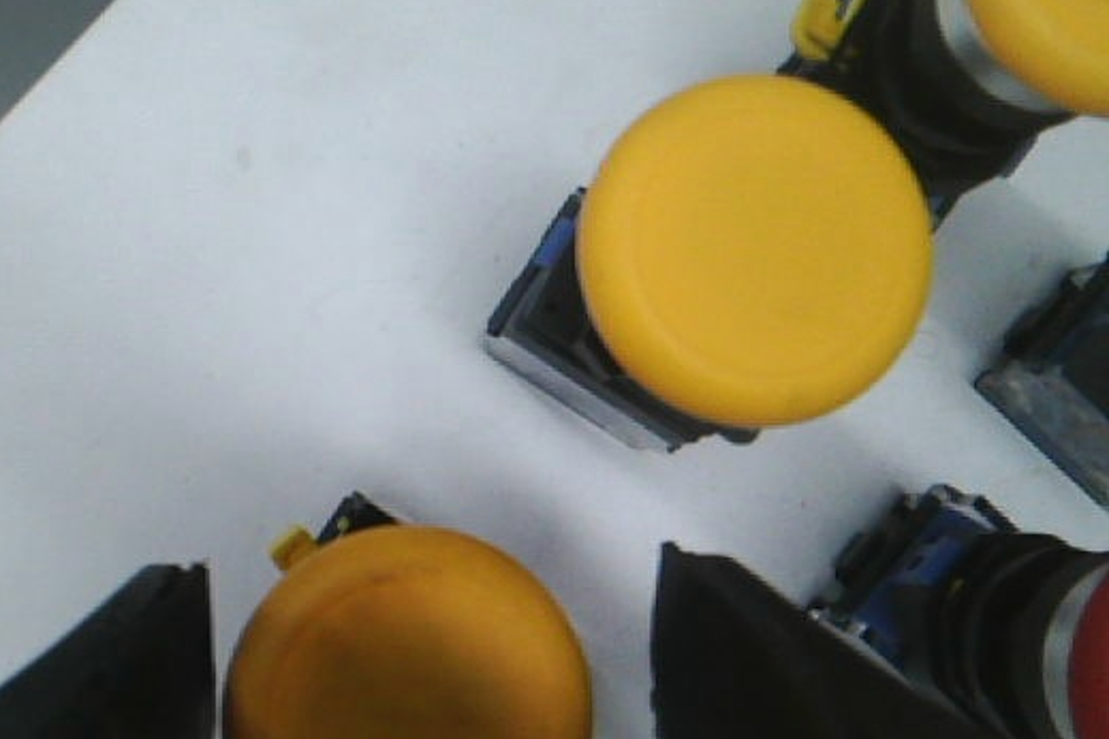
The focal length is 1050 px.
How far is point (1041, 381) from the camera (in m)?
0.171
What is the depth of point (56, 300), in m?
0.181
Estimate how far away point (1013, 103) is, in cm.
13.2
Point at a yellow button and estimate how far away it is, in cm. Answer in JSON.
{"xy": [755, 242], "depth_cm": 11.1}
